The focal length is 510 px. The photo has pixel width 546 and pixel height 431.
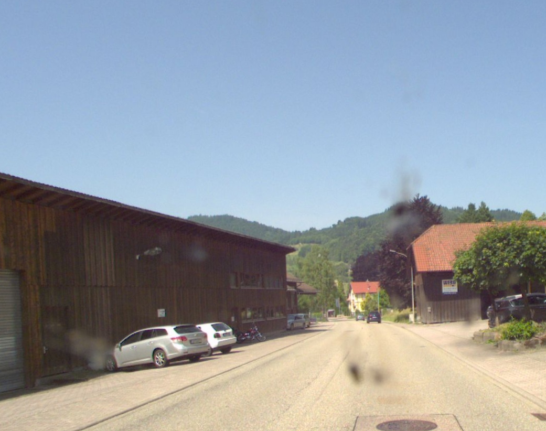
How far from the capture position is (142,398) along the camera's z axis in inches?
417

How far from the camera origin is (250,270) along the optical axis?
37664 mm

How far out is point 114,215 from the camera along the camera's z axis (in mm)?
24778

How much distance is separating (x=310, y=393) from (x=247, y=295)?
27.8 meters

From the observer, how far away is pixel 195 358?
779 inches

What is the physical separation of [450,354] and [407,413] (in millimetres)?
10467

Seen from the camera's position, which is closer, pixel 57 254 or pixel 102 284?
pixel 57 254

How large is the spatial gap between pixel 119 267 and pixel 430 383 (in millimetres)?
18305

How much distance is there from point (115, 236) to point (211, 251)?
8.53m

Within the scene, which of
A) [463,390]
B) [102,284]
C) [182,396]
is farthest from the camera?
[102,284]

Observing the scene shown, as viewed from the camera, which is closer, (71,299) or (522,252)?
(522,252)

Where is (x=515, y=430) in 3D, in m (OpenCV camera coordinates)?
(2.98, 2.58, 5.52)

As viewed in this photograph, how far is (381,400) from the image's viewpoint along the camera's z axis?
8.15 m

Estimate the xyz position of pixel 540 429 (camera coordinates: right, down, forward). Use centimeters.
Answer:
(329, 257, 548)

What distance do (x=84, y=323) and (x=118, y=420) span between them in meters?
15.1

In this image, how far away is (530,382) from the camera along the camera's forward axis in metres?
8.78

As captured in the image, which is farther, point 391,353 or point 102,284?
point 102,284

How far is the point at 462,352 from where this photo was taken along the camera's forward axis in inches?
634

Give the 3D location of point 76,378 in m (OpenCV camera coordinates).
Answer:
(-6.90, 5.87, 19.21)

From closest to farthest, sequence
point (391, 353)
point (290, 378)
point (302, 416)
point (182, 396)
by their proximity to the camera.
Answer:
1. point (302, 416)
2. point (182, 396)
3. point (290, 378)
4. point (391, 353)

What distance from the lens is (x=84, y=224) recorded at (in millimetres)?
23549

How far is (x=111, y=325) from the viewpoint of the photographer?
23914 millimetres

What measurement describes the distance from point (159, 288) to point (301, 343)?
7.89m
